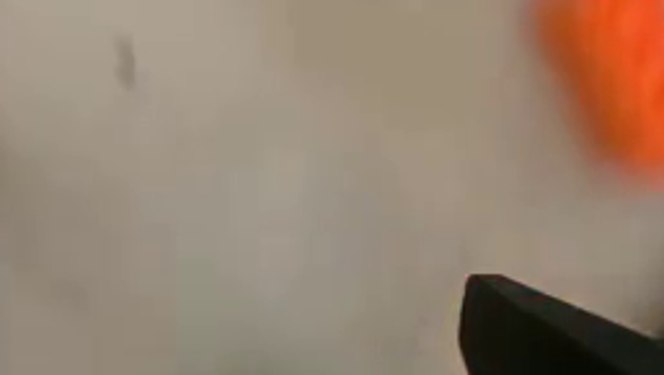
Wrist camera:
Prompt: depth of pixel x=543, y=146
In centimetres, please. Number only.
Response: 27.2

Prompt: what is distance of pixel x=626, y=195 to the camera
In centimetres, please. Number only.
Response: 28.8

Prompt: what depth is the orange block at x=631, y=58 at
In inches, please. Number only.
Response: 10.3

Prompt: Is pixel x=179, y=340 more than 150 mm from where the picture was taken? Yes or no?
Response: yes

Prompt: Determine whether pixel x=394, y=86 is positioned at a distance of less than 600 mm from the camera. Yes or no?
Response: yes

